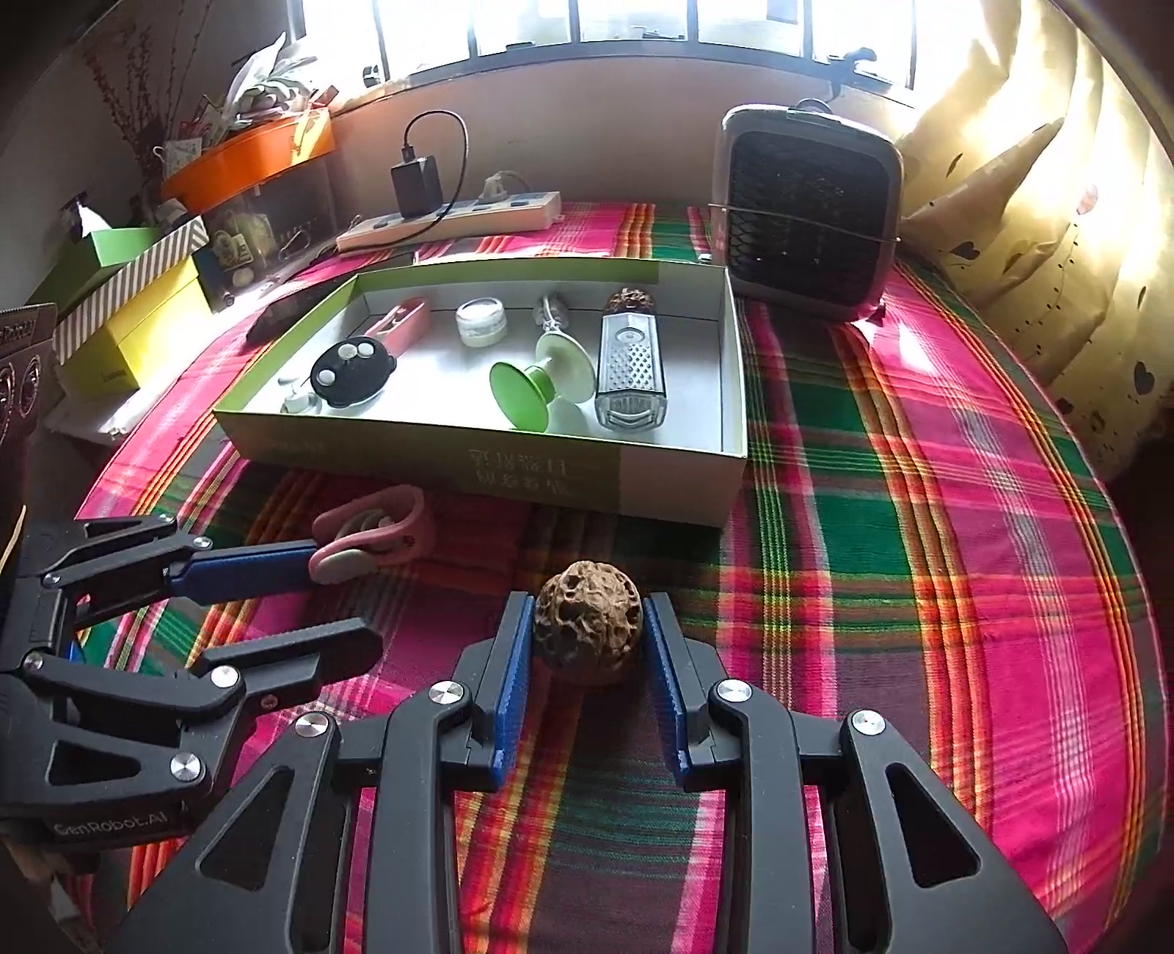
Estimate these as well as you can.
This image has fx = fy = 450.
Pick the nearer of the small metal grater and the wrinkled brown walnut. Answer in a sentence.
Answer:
Pretty sure it's the wrinkled brown walnut.
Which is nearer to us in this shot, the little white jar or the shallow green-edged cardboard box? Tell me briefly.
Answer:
Should be the shallow green-edged cardboard box.
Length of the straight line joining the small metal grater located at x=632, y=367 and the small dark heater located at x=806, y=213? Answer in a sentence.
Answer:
It comes to 15.4 cm.
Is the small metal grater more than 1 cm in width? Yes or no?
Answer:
Yes
